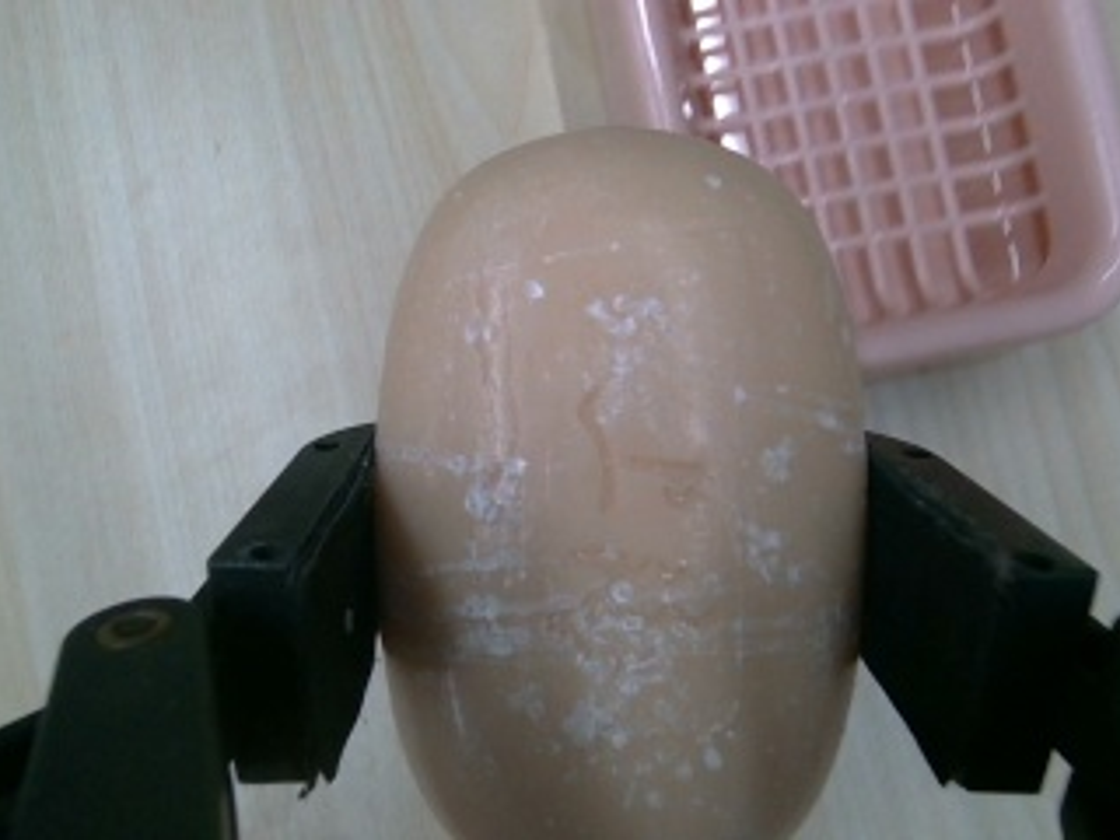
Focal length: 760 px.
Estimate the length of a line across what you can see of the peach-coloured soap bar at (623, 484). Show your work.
True size ≈ 4.9 cm
Edges: (379, 484), (862, 484)
Size in pixels = 862 − 379 = 483 px
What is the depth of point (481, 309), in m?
0.071
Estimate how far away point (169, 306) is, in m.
0.171
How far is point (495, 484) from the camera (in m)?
0.070
